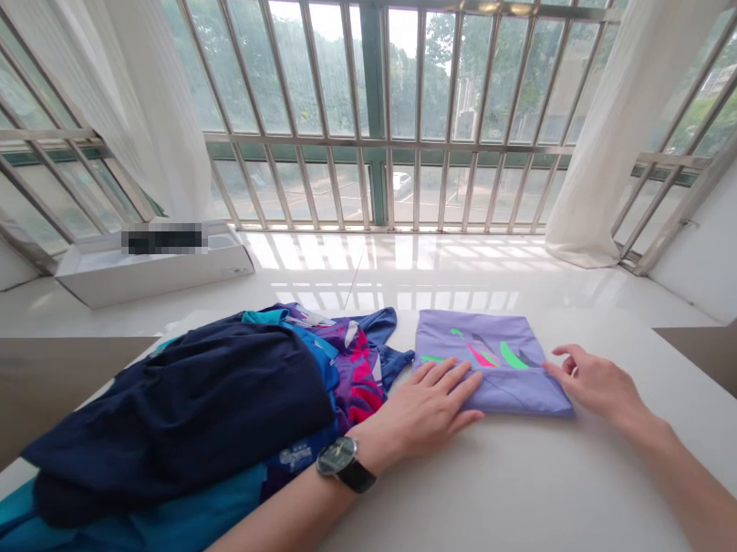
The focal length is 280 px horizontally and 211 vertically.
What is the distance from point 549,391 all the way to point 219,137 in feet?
4.176

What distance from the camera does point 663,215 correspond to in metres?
0.661

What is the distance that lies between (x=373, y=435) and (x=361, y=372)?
0.370 feet

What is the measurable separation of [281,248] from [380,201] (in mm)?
518

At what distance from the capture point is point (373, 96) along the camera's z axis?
893 millimetres

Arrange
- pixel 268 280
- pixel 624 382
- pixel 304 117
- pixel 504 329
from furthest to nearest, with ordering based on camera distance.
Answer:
1. pixel 268 280
2. pixel 304 117
3. pixel 504 329
4. pixel 624 382

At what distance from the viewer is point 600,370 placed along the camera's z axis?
12.10 inches

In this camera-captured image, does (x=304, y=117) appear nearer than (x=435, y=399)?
No

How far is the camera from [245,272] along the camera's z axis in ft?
3.049

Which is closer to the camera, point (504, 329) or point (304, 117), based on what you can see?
point (504, 329)

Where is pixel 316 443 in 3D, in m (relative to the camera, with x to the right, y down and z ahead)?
(-0.052, 0.235, 0.324)

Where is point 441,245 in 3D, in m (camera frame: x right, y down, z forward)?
(0.310, -0.170, 1.163)

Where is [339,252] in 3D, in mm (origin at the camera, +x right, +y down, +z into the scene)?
(-118, -142, 1325)

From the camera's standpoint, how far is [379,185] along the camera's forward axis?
3.613ft

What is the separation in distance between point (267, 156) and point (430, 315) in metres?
0.925

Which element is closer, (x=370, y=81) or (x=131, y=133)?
(x=370, y=81)

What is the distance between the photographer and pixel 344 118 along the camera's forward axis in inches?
39.15

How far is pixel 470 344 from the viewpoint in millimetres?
464

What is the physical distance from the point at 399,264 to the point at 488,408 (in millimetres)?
1024

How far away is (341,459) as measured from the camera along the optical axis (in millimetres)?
280

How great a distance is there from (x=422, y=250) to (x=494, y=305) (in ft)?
1.961

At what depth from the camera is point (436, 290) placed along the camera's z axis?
1.396 meters

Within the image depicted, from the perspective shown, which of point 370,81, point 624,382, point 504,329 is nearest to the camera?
point 624,382
